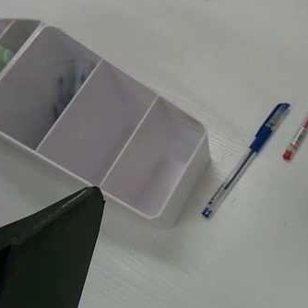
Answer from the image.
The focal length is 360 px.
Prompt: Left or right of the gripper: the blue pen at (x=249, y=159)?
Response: My answer: right.

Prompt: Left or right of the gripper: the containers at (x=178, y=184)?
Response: My answer: left.

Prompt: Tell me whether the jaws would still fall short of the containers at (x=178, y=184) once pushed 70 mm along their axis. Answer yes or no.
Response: yes

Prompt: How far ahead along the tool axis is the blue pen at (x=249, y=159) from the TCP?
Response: It's 15.3 cm.

